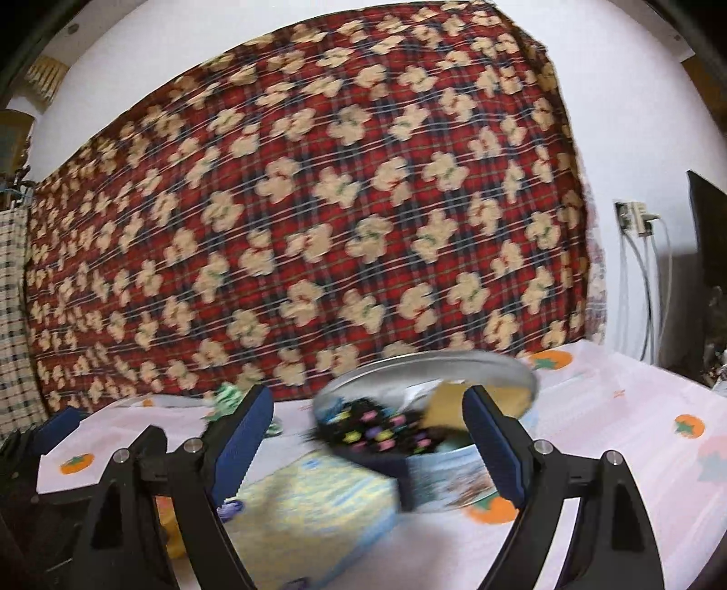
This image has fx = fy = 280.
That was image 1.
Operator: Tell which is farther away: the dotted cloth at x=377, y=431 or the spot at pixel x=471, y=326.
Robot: The spot at pixel x=471, y=326
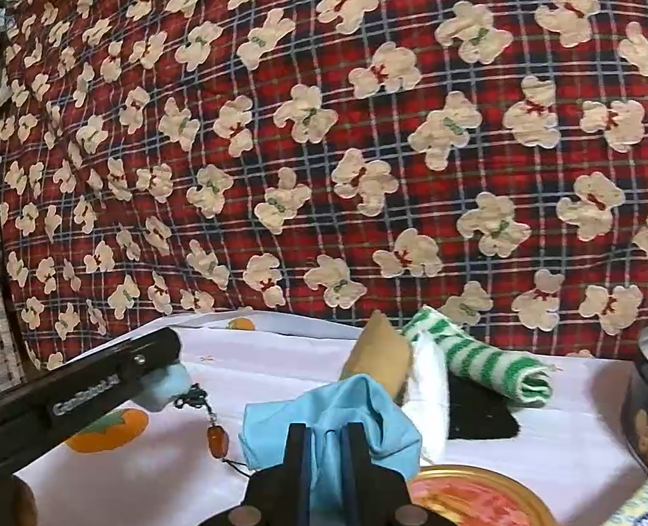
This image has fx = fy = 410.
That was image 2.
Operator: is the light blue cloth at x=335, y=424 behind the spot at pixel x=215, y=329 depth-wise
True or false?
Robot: False
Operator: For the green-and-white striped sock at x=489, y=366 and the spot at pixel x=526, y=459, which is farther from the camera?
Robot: The green-and-white striped sock at x=489, y=366
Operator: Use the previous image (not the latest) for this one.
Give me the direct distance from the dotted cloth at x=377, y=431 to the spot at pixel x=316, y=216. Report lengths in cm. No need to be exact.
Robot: 34 cm
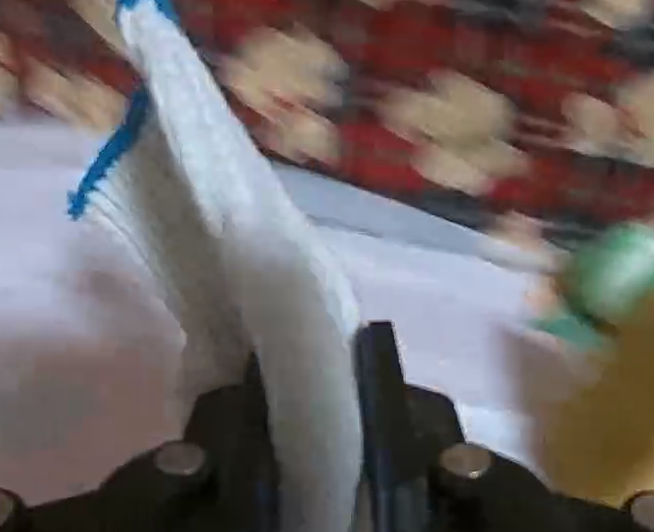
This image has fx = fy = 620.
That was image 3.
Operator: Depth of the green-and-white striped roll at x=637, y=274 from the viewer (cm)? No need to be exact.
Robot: 31 cm
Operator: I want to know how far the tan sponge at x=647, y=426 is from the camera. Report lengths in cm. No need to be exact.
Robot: 20 cm
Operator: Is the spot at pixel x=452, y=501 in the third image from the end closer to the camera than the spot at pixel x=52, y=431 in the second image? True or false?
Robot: False
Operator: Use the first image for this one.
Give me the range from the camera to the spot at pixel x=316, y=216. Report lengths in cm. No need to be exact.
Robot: 42 cm
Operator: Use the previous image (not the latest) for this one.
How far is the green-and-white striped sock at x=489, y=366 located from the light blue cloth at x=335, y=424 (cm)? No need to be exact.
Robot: 24 cm
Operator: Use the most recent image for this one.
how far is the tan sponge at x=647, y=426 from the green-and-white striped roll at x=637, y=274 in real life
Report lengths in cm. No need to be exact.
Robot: 14 cm
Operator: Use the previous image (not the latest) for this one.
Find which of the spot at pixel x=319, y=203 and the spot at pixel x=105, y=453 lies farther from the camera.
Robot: The spot at pixel x=319, y=203
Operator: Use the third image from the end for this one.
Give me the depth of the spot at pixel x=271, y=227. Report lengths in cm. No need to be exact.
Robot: 42 cm
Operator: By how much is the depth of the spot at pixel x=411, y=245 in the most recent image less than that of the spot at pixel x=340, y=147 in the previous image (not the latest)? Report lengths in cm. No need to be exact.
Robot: 8 cm
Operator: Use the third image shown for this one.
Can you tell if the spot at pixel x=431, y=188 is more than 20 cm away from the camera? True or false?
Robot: True
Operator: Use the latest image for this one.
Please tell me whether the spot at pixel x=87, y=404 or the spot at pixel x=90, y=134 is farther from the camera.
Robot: The spot at pixel x=90, y=134
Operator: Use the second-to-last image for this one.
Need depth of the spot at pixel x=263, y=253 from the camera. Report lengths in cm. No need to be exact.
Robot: 53 cm
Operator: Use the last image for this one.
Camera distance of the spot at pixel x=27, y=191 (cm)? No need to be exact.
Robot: 34 cm
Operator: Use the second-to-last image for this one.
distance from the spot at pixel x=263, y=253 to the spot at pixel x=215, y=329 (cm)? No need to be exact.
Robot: 15 cm
